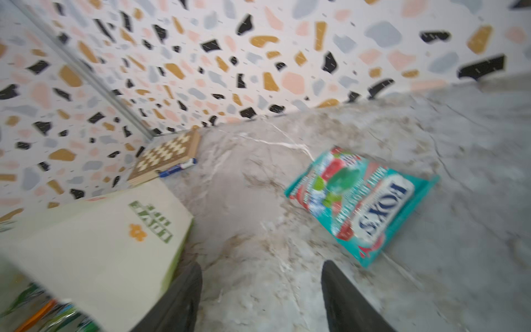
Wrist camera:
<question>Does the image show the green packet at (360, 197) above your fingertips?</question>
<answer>yes</answer>
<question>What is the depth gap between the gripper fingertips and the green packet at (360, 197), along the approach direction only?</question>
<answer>about 13.5 cm</answer>
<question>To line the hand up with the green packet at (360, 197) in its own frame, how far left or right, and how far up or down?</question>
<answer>right: 13.1 cm, down: 5.7 cm</answer>
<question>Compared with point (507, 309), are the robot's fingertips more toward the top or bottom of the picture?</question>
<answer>top</answer>
